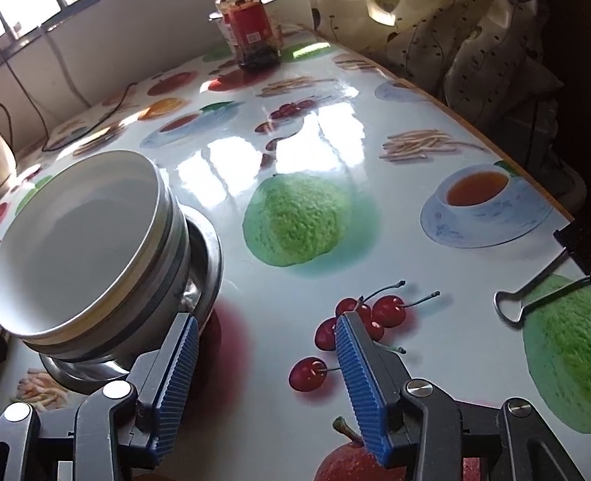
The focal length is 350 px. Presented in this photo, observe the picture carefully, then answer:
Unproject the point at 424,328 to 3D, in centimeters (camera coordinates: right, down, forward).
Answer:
(6.5, 4.4, 16.2)

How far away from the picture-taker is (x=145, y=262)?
12.4cm

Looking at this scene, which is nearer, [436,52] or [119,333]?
[119,333]

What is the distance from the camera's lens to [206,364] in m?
0.18

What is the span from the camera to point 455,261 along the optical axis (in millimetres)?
182

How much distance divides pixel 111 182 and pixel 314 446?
16.6cm

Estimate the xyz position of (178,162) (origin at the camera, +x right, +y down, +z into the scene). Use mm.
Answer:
(-115, -77, 326)

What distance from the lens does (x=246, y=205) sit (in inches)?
10.11

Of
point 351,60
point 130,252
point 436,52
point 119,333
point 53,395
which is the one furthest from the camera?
point 436,52

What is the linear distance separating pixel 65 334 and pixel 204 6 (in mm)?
678

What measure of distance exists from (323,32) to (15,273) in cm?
60.6

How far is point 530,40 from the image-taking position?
0.40 meters

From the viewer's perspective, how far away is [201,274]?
0.17 m

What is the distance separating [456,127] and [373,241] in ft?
0.45

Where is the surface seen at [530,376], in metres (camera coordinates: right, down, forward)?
(0.111, 0.064, 0.128)

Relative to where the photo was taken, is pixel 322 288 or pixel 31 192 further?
pixel 31 192

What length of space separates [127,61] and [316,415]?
0.72 m

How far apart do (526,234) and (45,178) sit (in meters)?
0.56

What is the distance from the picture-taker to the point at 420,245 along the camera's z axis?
0.20 m

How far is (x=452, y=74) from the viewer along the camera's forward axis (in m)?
0.47

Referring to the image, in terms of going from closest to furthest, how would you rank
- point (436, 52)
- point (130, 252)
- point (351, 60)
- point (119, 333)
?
point (119, 333) → point (130, 252) → point (351, 60) → point (436, 52)

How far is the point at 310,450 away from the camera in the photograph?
0.14 metres

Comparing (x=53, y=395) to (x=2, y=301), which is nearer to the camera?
(x=2, y=301)
